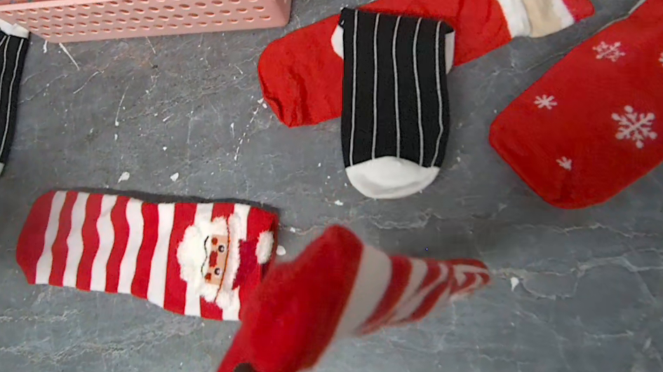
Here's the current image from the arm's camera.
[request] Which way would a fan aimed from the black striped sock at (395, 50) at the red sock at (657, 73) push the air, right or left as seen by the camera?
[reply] right
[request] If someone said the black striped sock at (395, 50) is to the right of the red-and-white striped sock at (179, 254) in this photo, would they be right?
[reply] yes
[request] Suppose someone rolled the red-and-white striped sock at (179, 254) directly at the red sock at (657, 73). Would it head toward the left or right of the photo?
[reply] right
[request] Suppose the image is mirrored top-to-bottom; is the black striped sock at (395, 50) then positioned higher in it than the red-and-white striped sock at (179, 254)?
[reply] no
